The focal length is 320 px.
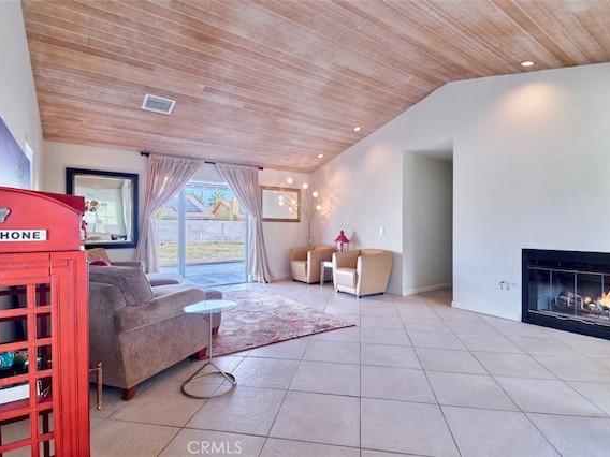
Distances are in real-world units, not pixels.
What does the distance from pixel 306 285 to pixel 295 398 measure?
412 cm

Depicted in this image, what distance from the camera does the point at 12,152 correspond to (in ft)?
7.37

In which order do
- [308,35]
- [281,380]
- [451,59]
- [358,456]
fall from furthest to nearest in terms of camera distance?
[451,59] > [308,35] > [281,380] > [358,456]

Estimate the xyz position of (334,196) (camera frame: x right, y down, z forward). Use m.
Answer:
(0.63, -0.68, 6.77)

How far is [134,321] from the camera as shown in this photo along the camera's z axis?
2.19m

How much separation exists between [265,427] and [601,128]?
14.4 feet

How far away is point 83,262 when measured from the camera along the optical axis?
1.07m

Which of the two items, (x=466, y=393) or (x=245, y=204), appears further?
(x=245, y=204)

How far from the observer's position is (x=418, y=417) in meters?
1.99

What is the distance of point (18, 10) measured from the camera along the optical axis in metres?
2.45

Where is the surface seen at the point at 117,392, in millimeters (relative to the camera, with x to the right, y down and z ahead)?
(-1381, 1206, 2335)

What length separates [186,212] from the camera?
19.8 ft

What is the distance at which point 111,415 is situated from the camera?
6.67 feet

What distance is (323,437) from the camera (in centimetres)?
182

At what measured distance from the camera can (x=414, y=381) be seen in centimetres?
245

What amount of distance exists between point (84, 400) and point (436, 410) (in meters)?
1.99

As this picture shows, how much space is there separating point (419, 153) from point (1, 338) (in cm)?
566

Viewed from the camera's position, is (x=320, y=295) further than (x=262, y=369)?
Yes

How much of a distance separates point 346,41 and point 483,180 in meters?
2.62

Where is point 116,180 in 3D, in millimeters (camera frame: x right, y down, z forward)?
(-3095, -787, 5202)

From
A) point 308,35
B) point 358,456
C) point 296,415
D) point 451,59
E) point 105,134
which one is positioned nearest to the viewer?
point 358,456

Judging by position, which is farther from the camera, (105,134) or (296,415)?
(105,134)

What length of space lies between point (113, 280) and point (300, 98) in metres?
3.33
